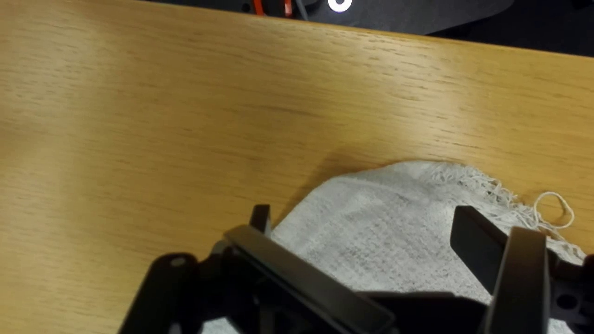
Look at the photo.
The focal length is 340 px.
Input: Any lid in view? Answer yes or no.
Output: no
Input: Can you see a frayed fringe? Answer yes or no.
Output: yes
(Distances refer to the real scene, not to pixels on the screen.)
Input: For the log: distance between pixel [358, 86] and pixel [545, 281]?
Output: 0.127 metres
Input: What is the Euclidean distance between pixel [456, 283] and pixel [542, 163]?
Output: 0.083 metres
